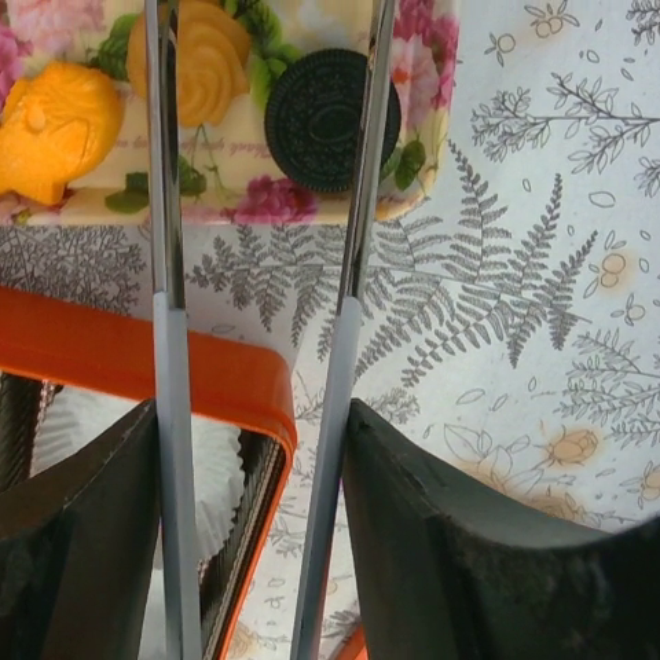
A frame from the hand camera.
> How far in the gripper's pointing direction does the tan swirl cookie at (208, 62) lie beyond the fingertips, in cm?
About 11.0 centimetres
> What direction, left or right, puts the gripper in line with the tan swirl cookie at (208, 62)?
Left
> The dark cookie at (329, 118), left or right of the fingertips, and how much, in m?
Right 0.025 metres
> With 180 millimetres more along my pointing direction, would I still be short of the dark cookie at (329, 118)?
No
